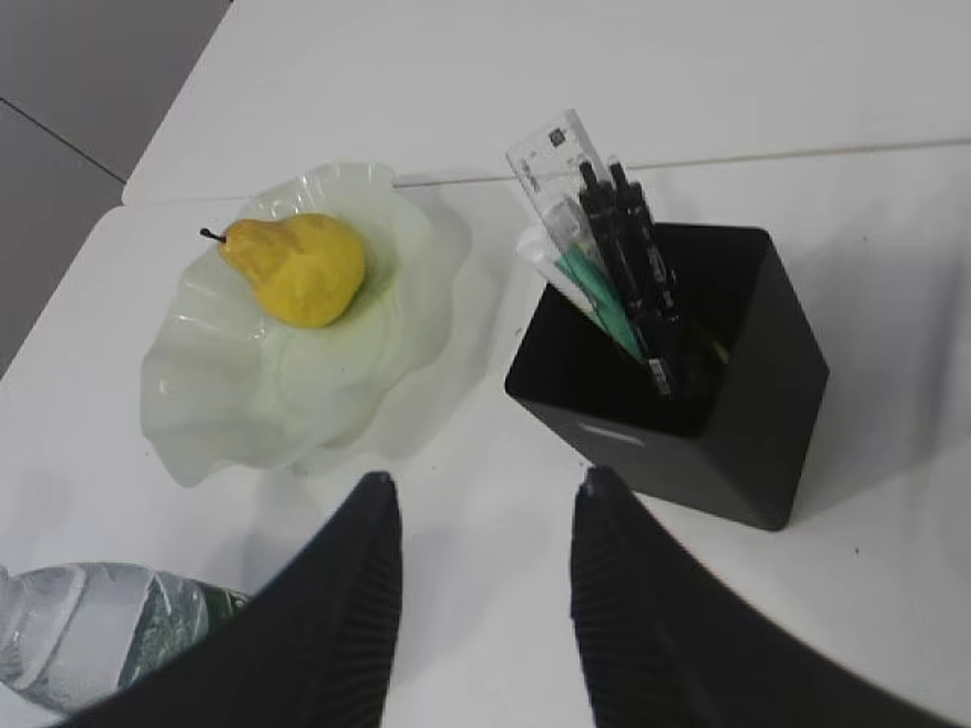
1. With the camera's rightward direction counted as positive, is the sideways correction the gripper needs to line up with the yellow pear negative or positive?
negative
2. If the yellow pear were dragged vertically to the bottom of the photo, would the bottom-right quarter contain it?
no
